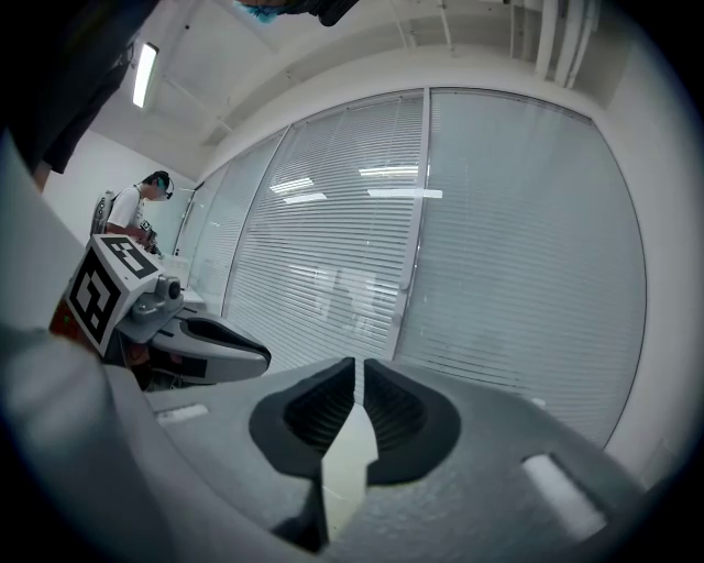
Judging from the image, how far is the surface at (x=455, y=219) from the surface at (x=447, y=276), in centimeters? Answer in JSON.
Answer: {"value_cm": 18.3}
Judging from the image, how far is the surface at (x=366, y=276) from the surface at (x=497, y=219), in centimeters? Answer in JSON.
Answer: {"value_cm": 46.0}
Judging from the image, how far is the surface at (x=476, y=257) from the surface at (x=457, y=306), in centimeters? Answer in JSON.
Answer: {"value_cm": 15.2}
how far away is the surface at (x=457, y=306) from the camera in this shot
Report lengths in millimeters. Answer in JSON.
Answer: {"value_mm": 426}
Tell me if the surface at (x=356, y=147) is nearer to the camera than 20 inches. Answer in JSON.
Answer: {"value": false}
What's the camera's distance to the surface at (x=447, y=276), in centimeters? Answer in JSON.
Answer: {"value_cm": 44.9}
